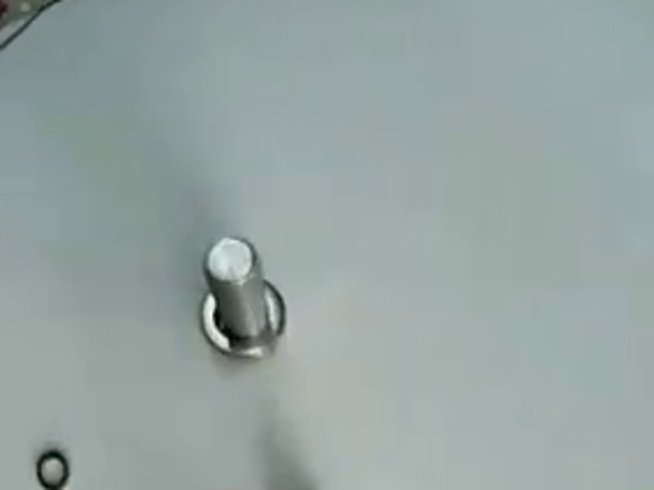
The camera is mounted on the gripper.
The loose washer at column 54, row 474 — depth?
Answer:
7.0 in
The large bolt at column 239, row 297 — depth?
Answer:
6.5 in
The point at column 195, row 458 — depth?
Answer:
7.4 in
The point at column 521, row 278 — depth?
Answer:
9.6 in
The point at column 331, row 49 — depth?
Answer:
12.7 in
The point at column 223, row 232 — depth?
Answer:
9.6 in
